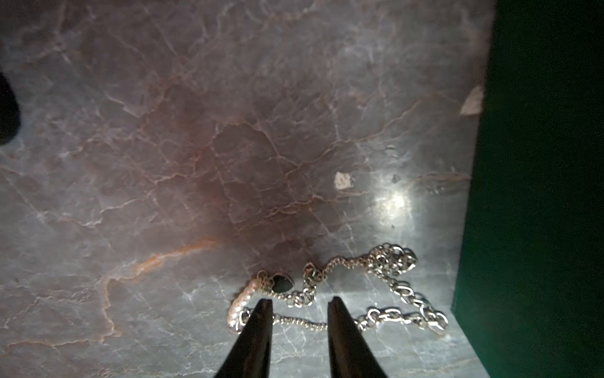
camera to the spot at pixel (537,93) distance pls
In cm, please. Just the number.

4.9

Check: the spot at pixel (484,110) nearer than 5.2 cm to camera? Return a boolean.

false

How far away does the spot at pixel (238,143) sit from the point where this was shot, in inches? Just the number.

3.2

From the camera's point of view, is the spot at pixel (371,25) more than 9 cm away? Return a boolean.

false

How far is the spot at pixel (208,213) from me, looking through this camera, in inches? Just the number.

3.7

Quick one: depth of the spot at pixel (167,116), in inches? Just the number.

3.1

